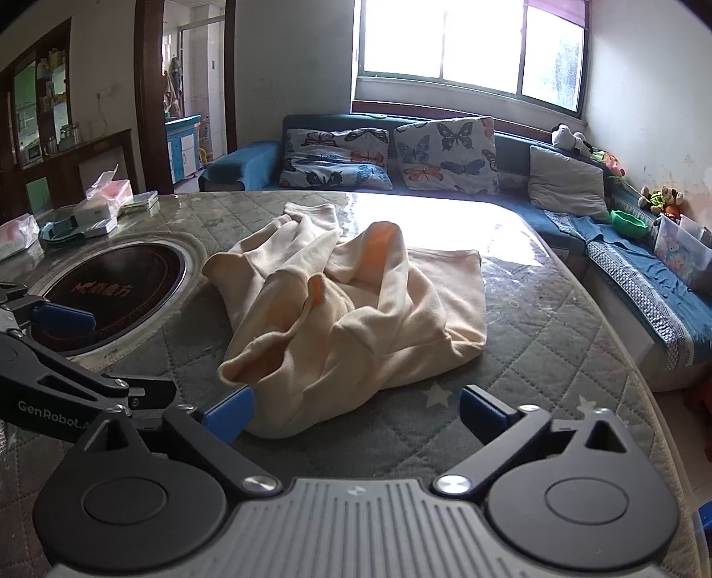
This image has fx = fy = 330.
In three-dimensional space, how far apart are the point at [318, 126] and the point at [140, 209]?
approximately 163.3 cm
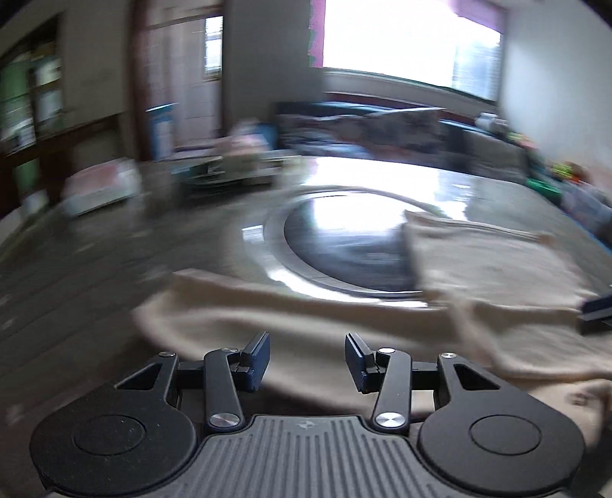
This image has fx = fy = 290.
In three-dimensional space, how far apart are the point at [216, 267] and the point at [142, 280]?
approximately 8.2 cm
